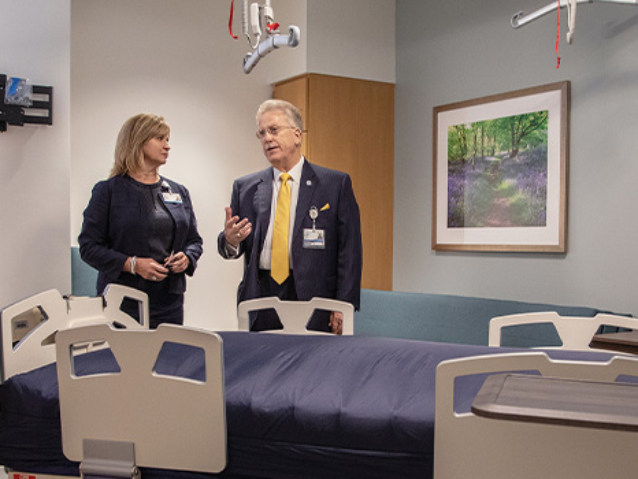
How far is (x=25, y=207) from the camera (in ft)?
15.1

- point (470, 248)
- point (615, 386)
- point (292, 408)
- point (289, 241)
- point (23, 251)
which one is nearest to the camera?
point (615, 386)

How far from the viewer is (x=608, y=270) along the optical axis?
4.54 meters

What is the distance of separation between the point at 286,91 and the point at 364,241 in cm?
121

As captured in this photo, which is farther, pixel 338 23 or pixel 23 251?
pixel 338 23

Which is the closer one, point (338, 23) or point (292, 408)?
point (292, 408)

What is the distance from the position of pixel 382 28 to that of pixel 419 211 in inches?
53.4

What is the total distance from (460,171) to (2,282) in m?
2.95

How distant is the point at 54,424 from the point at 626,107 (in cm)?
347

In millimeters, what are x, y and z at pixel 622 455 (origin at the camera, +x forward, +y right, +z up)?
(1757, 661, -470)

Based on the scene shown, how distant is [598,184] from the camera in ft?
15.1

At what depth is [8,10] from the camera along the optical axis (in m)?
4.62

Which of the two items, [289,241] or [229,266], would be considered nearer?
[289,241]

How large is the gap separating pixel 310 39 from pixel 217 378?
13.1 feet

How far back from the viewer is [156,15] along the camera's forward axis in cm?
572

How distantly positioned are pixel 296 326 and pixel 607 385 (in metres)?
1.70

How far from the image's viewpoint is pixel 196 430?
6.92 ft

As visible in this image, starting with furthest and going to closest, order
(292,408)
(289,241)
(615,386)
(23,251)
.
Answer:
(23,251)
(289,241)
(292,408)
(615,386)

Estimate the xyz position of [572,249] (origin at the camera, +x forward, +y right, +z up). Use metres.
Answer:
(4.75, 1.47, -0.06)

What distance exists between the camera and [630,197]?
4.43 meters

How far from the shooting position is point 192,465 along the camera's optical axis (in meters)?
2.11

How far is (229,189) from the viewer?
594 centimetres

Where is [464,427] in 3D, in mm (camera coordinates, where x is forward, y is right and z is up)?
(1846, 333, -430)
